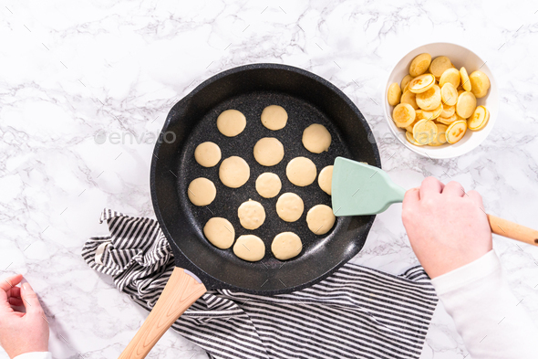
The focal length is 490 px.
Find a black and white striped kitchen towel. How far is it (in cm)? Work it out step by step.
Position in the image: (282, 317)
Edges: (85, 259), (424, 333)
Apparent span = √((424 − 85)² + (333 − 259)²) = 347 px
True span ≈ 45.7 cm
Distance from the camera = focal length × true span / apparent span = 490 × 45.7 / 347 = 64.5 cm
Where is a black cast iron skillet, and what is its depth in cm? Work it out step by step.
Position in the image: (227, 201)
Edges: (139, 357), (312, 75)
Apparent span = √((312 − 139)² + (357 − 75)²) = 331 px
True span ≈ 44.6 cm
Distance from the camera = focal length × true span / apparent span = 490 × 44.6 / 331 = 66.0 cm
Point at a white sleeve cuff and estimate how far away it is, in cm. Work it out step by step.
Position in the image: (467, 273)
Edges: (435, 289), (498, 258)
Apparent span = √((498 − 435)² + (289 − 258)²) = 70 px
True span ≈ 7.2 cm
Distance from the camera = focal length × true span / apparent span = 490 × 7.2 / 70 = 50.4 cm
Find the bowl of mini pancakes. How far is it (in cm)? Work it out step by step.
Position in the image: (440, 100)
Edges: (439, 158), (442, 42)
Apparent span = √((442 − 439)² + (158 − 42)²) = 116 px
True span ≈ 14.3 cm
Distance from the camera = focal length × true span / apparent span = 490 × 14.3 / 116 = 60.4 cm
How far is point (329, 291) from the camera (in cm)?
64.2
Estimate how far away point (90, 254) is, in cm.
64.3
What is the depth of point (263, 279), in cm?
66.2
